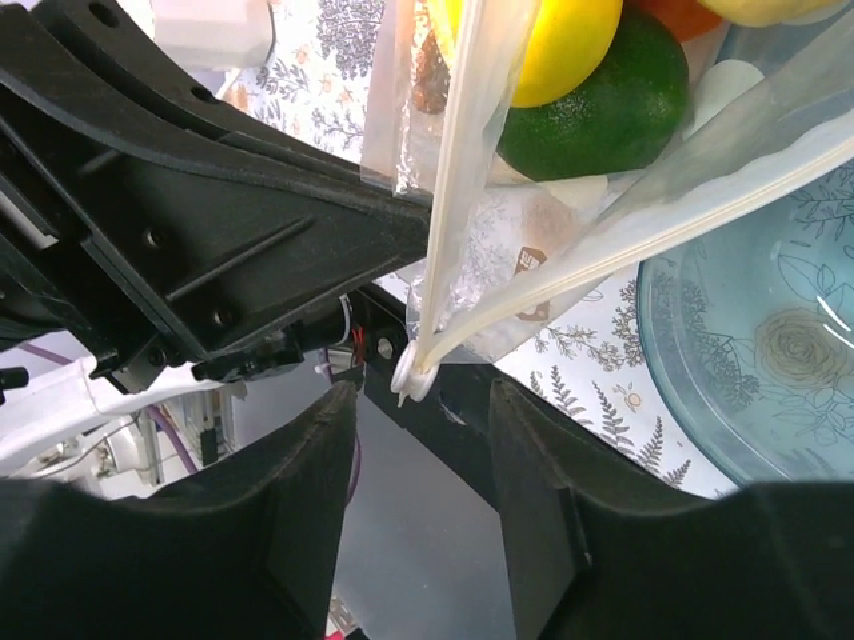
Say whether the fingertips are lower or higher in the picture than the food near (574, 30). lower
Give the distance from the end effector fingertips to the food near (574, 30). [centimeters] 10.6 cm
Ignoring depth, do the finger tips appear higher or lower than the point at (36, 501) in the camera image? higher
